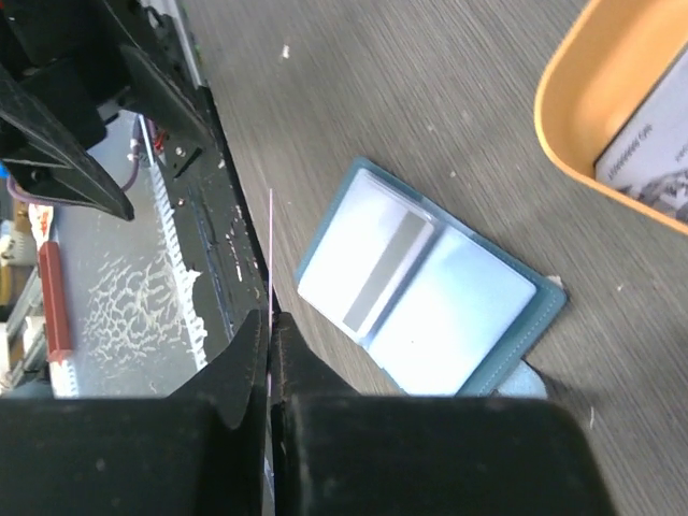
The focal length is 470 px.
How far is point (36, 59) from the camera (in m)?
0.23
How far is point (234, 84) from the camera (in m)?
0.45
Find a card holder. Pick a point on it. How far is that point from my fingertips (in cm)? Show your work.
Where the fingertips would meet: pixel (268, 320), depth ≈ 14.9 cm
Card holder: pixel (427, 295), depth ≈ 26.9 cm
Forward = object depth − fingertip depth = 26.9 − 14.9 = 12.0 cm
Right of the fingertips ≈ 8.9 cm
Down from the fingertips ≈ 0.0 cm
Straight-line distance = √(forward² + right² + down²) = √(12.0² + 8.9² + 0.0²) = 14.9 cm
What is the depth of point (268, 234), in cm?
39.6
